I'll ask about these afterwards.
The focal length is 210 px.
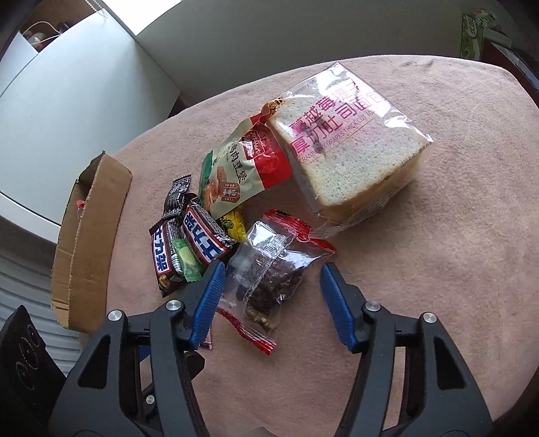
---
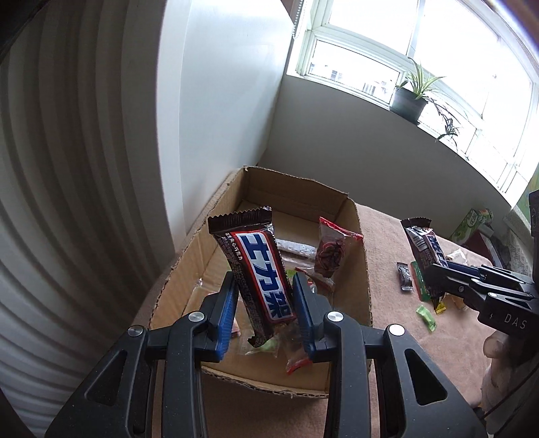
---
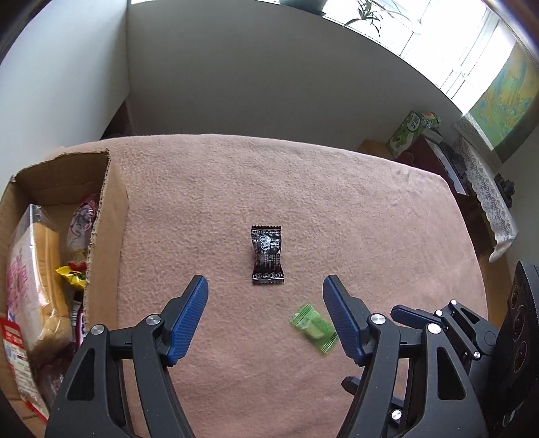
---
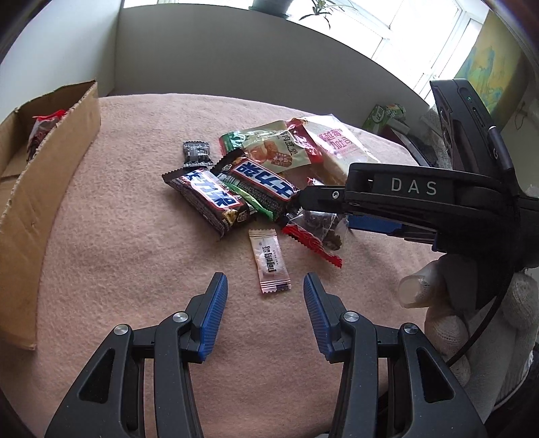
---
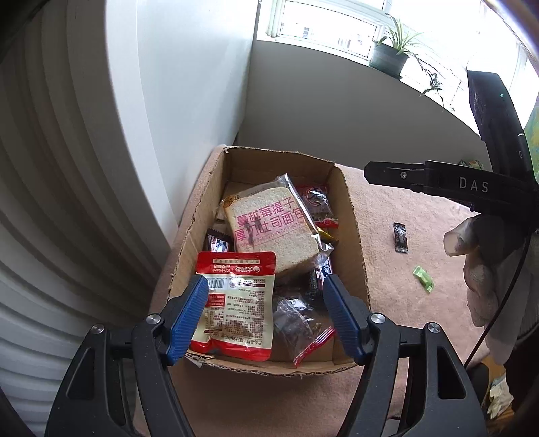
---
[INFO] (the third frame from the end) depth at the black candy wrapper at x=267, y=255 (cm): 17.8
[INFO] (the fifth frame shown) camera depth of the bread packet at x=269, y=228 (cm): 21.1
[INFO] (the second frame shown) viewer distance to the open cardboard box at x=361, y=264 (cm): 20.0
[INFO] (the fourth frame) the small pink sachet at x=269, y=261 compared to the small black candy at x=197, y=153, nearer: small pink sachet
